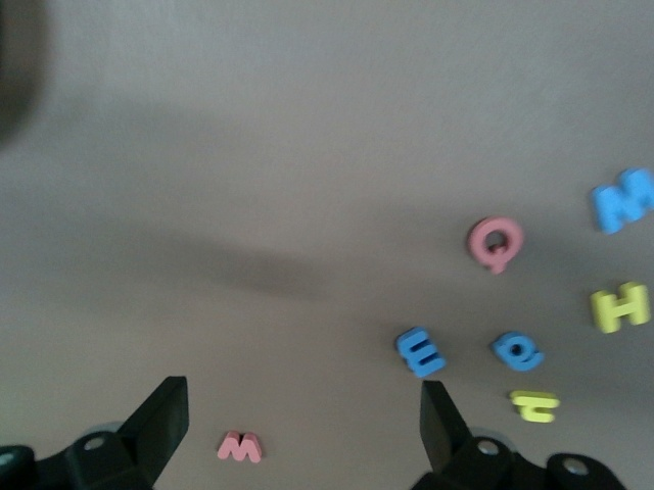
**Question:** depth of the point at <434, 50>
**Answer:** The point at <434, 50> is at a depth of 23.3 cm.

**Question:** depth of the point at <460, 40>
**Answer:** The point at <460, 40> is at a depth of 23.1 cm.

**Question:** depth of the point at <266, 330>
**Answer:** The point at <266, 330> is at a depth of 29.7 cm.

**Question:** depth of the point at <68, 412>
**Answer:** The point at <68, 412> is at a depth of 32.7 cm.

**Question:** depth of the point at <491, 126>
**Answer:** The point at <491, 126> is at a depth of 24.6 cm.

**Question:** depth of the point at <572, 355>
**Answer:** The point at <572, 355> is at a depth of 30.1 cm.

